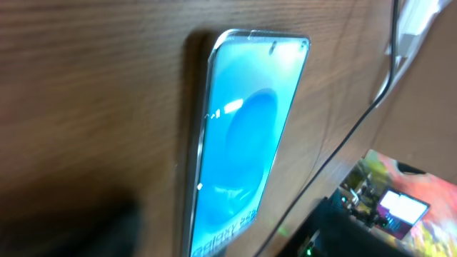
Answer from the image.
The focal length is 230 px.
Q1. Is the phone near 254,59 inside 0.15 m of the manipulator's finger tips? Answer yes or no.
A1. Yes.

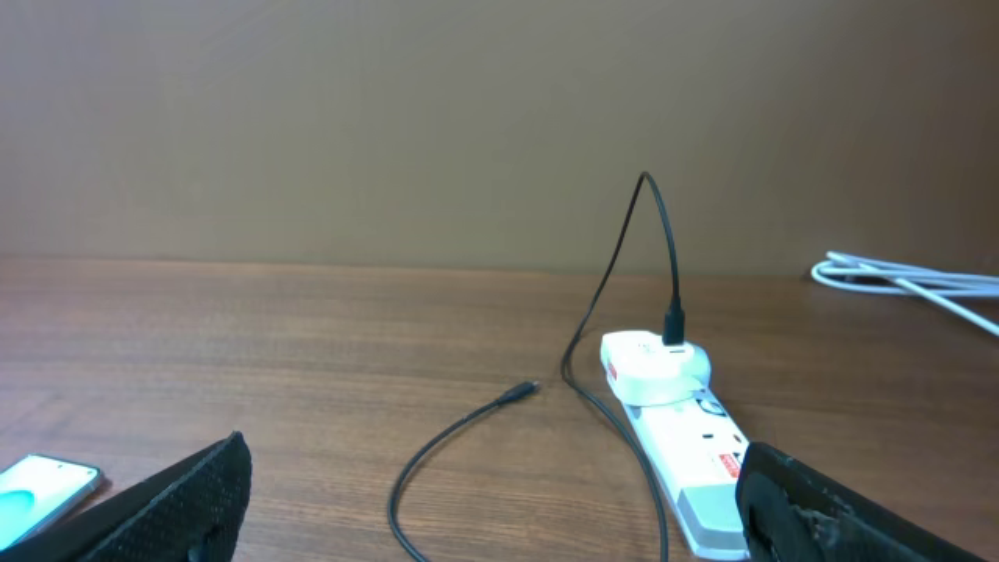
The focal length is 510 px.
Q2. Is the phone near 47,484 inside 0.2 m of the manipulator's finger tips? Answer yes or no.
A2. No.

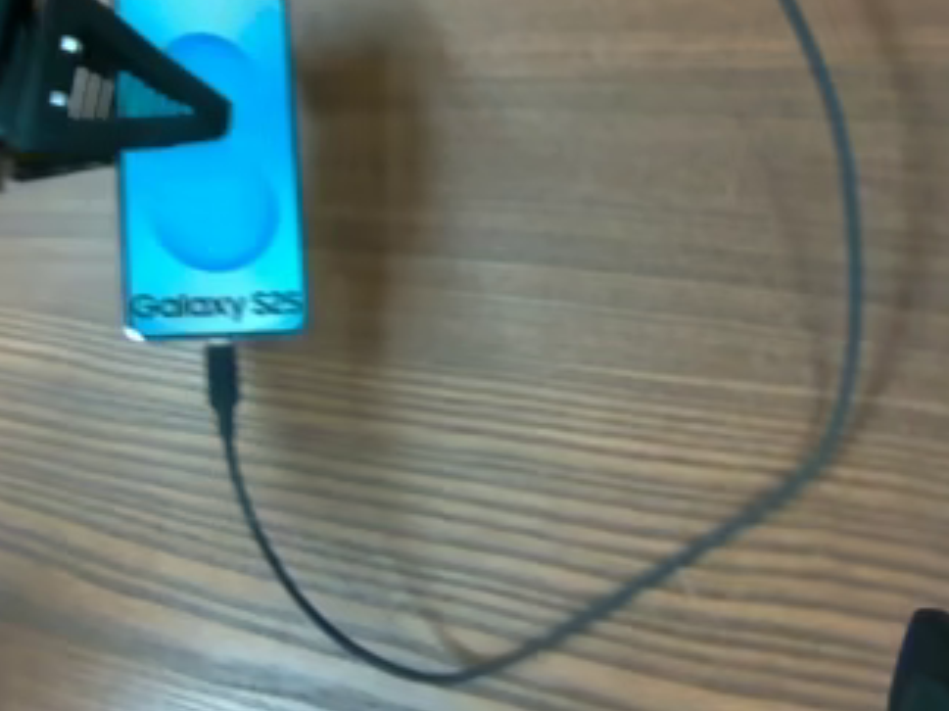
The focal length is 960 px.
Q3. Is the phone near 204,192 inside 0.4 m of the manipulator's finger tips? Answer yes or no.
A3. Yes.

